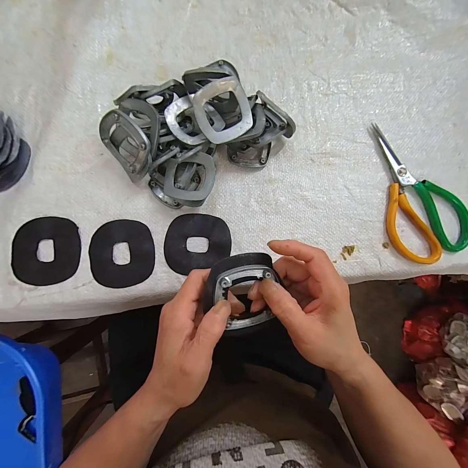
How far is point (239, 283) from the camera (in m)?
0.194
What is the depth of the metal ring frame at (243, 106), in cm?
24.6
